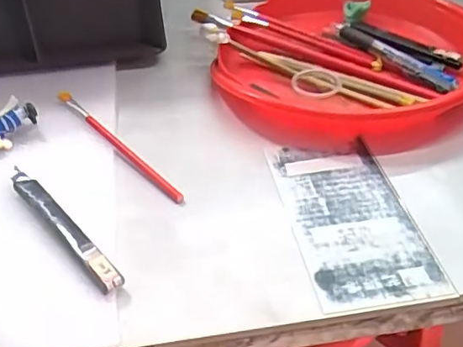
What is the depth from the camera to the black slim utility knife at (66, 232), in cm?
35.8
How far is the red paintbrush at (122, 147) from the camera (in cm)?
42.2
